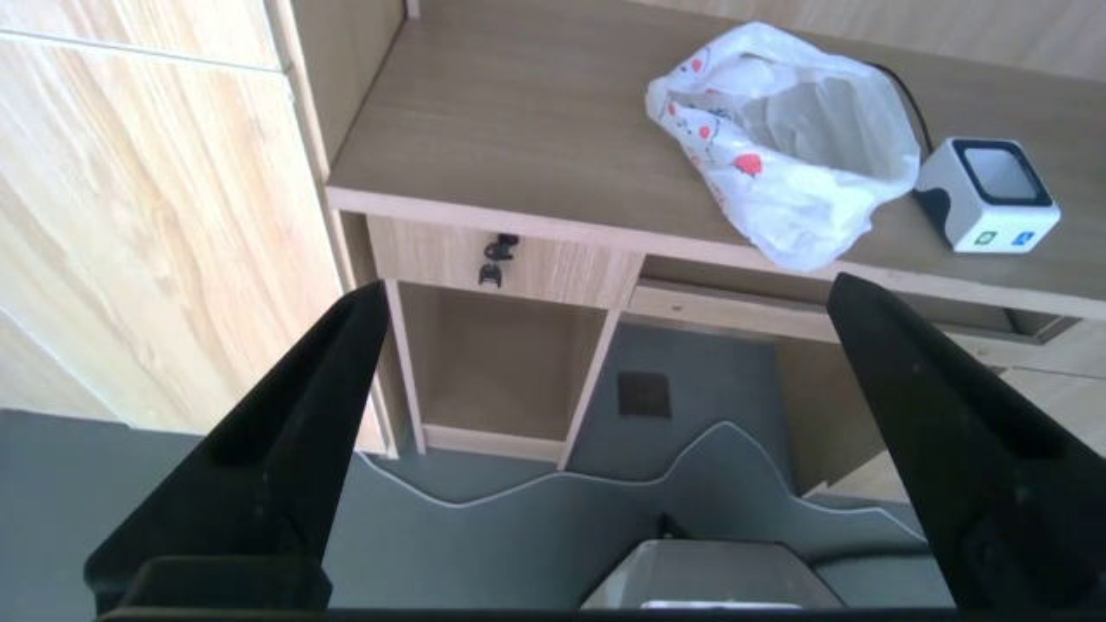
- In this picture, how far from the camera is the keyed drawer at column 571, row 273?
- 61.7 cm
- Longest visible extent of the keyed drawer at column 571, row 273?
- 28.8 cm
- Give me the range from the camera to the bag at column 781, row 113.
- 67.6 cm
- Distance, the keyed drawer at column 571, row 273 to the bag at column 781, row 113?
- 33.3 cm
